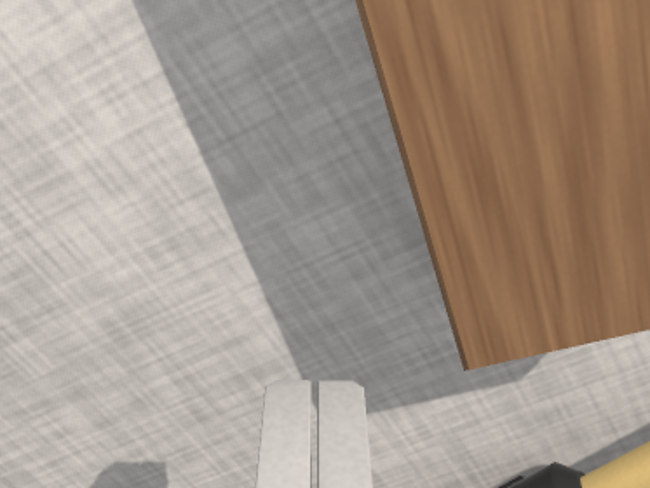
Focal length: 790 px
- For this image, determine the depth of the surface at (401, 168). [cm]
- 10.6 cm
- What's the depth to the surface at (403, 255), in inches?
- 4.5 in
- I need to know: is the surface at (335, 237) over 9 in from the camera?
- no
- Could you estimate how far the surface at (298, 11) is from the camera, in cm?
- 9.2 cm
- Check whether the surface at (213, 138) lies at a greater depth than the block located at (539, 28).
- yes
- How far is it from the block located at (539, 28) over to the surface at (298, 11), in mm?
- 31 mm
